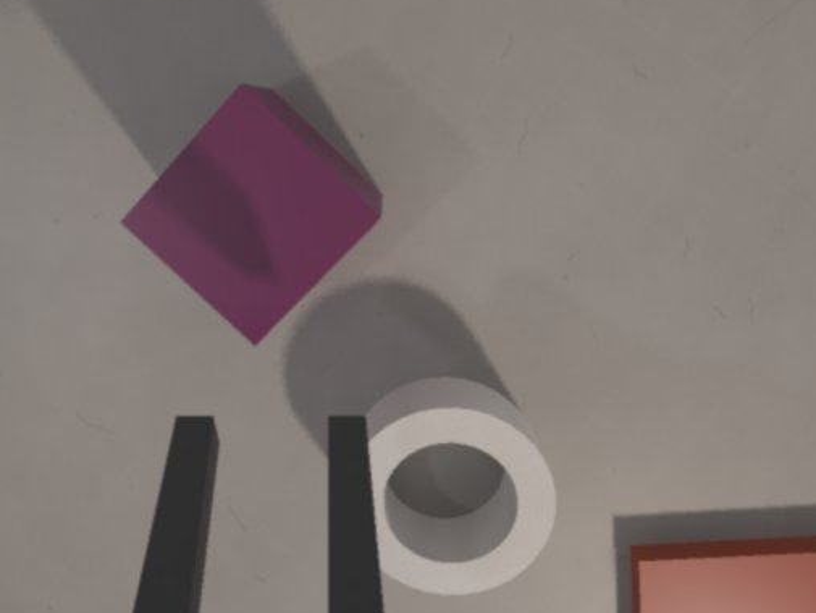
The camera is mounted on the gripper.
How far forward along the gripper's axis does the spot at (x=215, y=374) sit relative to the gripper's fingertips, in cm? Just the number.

4

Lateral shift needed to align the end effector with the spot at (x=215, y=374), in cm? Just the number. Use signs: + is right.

-2

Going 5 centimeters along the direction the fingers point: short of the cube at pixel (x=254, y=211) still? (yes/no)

No.

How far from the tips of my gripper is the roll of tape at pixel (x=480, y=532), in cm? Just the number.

8

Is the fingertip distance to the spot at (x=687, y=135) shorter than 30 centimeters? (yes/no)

Yes.

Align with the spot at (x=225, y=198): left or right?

left

